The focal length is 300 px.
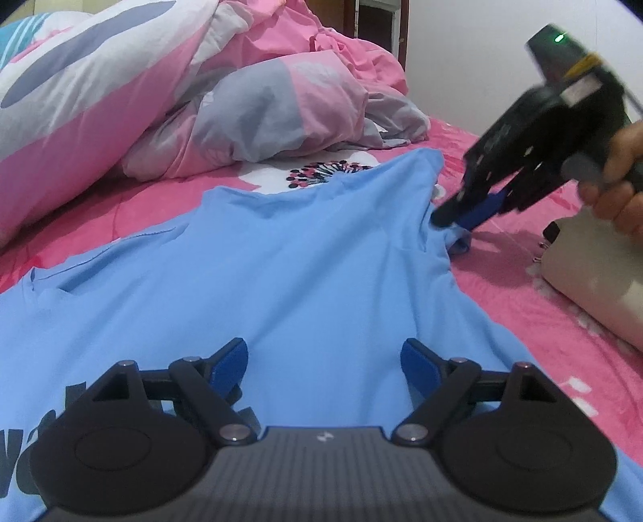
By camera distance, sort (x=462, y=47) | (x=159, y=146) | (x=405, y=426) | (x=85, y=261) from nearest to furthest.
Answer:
(x=405, y=426)
(x=85, y=261)
(x=159, y=146)
(x=462, y=47)

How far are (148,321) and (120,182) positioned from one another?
0.928ft

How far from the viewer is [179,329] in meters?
0.152

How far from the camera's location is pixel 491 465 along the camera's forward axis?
4.4 centimetres

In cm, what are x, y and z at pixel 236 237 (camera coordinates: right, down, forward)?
(-6.6, -2.9, 22.1)

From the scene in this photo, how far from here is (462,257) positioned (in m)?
0.212

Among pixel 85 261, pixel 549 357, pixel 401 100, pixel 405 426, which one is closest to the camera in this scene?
pixel 405 426

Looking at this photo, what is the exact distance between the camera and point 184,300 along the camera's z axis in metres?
0.169

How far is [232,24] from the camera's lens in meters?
0.286

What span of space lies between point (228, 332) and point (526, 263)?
229mm

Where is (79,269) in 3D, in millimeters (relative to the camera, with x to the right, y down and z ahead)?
(-192, -4, 179)

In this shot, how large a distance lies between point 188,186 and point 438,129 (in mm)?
607

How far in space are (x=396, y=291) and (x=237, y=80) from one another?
311 millimetres

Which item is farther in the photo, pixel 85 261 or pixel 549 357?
pixel 85 261

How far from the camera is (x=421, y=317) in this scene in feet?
0.526

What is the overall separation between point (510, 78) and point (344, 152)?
4.346 ft

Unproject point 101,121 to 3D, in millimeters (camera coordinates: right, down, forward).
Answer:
(-229, -159, 214)

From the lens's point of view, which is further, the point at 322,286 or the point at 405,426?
the point at 322,286

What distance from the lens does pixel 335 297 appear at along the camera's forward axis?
17.5 cm

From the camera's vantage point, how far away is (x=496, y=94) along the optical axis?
112.7cm

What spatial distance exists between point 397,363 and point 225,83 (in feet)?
1.167

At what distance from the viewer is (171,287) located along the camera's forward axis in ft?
0.582

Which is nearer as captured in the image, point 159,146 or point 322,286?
point 322,286
